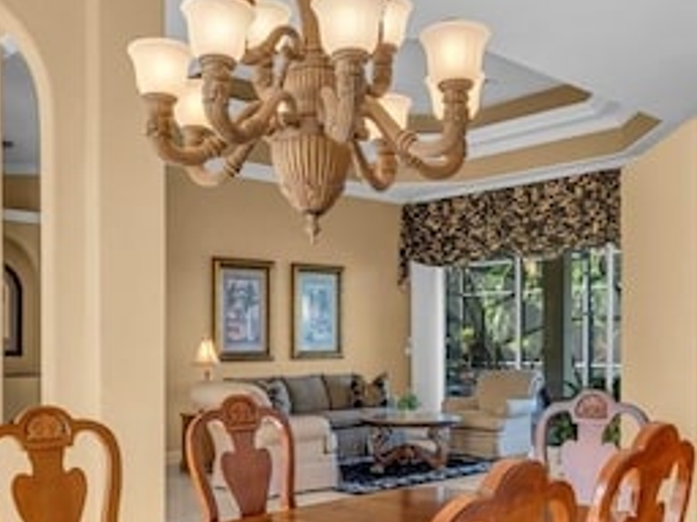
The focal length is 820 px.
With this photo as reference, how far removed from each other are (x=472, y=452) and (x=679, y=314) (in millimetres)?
3604

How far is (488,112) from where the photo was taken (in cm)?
806

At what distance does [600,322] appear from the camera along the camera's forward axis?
8.28 meters

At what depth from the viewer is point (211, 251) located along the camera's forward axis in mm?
8314

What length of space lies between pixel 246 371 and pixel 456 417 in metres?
2.23

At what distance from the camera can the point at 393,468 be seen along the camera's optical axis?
25.0 ft

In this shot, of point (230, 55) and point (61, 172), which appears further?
point (61, 172)

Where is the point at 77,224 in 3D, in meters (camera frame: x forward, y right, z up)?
(3.40, -1.12, 0.14)

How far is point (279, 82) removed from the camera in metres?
2.23

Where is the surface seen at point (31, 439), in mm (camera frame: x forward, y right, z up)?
(2098, -833, -470)

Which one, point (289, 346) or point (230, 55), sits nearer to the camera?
point (230, 55)

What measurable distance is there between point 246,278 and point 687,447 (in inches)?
278

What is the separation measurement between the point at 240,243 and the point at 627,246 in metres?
4.10

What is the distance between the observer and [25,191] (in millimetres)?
8241

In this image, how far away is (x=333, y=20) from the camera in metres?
1.96

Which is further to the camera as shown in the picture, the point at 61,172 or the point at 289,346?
the point at 289,346

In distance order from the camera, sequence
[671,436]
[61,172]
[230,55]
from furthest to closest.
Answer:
[61,172]
[230,55]
[671,436]

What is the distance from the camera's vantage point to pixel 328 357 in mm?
9126

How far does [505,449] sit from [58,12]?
6.03 meters

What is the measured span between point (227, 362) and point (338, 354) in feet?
4.76

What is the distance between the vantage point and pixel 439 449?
7482 mm

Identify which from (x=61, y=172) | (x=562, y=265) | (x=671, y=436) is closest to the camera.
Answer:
(x=671, y=436)

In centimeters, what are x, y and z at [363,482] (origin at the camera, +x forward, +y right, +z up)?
(702, 13, -195)
